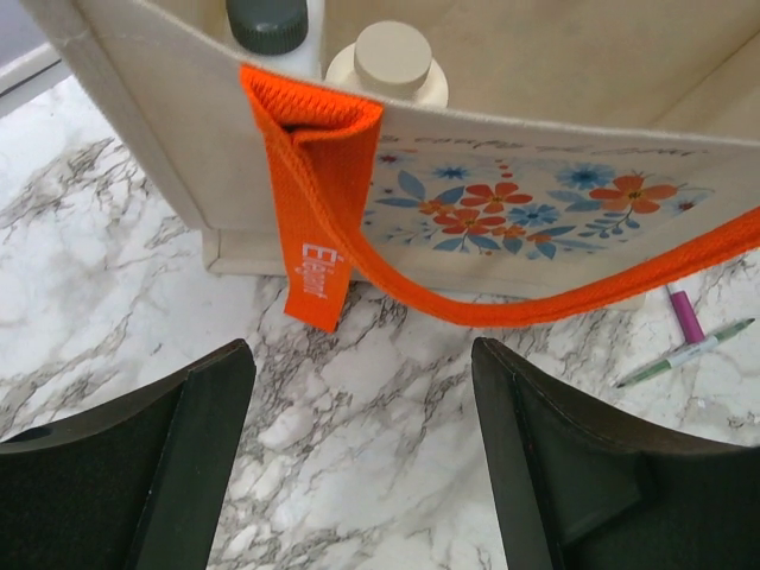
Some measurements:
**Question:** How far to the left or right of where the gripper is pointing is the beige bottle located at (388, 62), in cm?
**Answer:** 1.1 cm right

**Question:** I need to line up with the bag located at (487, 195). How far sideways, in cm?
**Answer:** 7.0 cm right

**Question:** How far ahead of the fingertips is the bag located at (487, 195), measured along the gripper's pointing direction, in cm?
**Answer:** ~13.9 cm

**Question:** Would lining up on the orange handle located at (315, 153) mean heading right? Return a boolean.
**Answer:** false

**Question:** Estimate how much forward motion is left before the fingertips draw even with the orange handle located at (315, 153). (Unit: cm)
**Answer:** ~3.6 cm

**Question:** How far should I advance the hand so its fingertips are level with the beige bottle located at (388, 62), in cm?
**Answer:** ~15.4 cm

